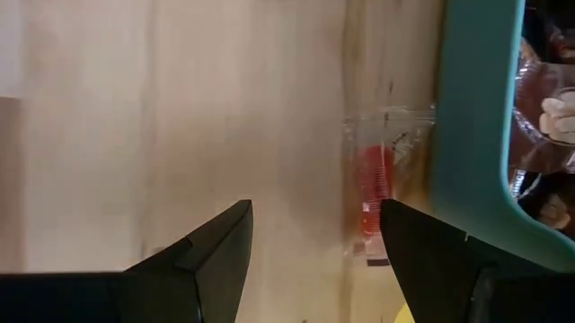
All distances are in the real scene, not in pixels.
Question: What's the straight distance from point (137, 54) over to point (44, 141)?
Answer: roughly 4.8 centimeters

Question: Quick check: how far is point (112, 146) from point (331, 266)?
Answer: roughly 10.6 centimeters

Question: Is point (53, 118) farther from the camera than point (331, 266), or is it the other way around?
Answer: point (331, 266)

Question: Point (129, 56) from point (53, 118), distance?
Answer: roughly 3.7 centimeters

